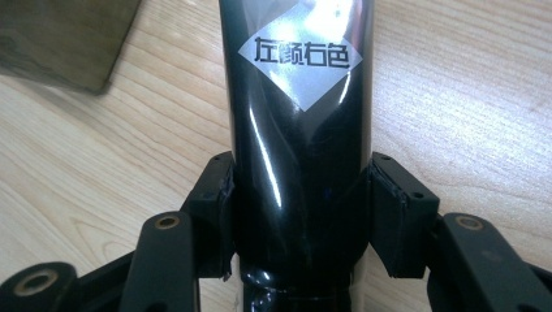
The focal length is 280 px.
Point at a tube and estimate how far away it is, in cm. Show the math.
Pixel: (297, 42)
Edge pixels: (233, 156), (369, 156)
Apparent size = 369 - 233 = 136 px
True size ≈ 3.8 cm
Distance = focal length · true size / apparent size = 280 · 3.8 / 136 = 7.8 cm
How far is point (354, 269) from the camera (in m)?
0.08
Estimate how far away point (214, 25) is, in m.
0.16
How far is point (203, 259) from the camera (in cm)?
7.3
